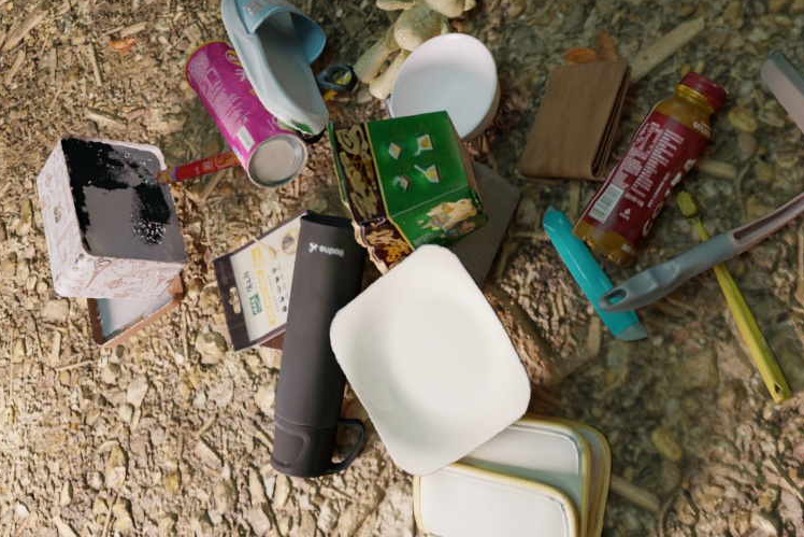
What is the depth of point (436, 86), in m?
0.951
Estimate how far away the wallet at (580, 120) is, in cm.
91.5
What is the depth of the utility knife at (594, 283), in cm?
88.2
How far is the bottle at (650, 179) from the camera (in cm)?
85.7
